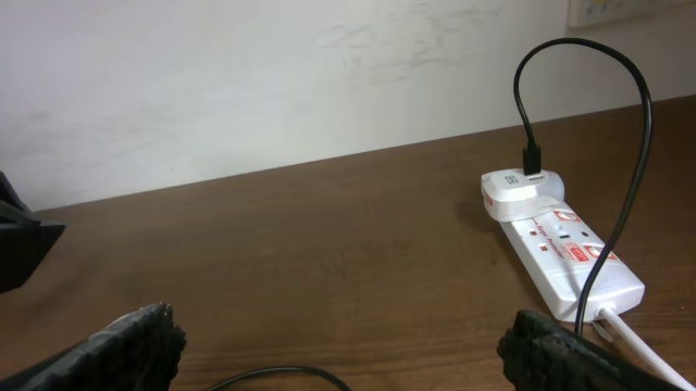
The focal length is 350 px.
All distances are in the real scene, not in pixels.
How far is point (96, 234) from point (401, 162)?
0.505m

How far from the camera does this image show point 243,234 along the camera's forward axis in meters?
0.473

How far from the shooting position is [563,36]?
533 mm

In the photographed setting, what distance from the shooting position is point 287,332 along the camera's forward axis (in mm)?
312

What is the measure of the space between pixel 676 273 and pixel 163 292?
1.613ft

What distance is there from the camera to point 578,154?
481mm

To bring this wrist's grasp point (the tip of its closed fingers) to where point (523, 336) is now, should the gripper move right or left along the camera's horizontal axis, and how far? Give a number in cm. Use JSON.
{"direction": "right", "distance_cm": 4.5}

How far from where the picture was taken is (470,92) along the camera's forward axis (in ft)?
1.900

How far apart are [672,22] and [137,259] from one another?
0.840m

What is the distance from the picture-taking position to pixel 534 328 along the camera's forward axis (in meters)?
0.083

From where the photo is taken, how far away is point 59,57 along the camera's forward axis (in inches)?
22.10

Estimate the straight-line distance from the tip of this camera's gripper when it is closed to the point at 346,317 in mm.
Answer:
232

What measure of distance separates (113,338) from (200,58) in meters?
0.575

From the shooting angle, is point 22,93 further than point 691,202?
Yes

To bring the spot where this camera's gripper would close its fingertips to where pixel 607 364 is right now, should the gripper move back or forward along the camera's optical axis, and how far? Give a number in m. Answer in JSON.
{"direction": "back", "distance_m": 0.033}

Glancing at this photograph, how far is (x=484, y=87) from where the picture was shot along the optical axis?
1.882 feet

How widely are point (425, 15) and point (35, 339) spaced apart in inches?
24.96

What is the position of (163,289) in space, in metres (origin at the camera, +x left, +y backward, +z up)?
(0.207, -0.401, -0.109)

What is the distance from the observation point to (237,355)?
0.990ft

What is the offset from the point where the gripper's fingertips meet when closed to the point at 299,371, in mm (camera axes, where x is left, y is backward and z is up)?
(35, -182, -105)

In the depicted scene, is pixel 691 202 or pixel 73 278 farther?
pixel 73 278

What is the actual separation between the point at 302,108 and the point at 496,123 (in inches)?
13.06

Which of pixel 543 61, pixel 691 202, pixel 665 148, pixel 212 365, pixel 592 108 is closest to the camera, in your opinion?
pixel 212 365

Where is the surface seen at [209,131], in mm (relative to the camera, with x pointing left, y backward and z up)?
(238, -619, 110)

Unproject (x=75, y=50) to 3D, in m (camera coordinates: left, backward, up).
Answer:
(0.428, -0.555, 0.229)

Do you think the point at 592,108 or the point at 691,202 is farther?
the point at 592,108

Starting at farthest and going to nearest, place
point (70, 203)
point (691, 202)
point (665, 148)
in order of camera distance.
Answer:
point (70, 203) > point (665, 148) > point (691, 202)
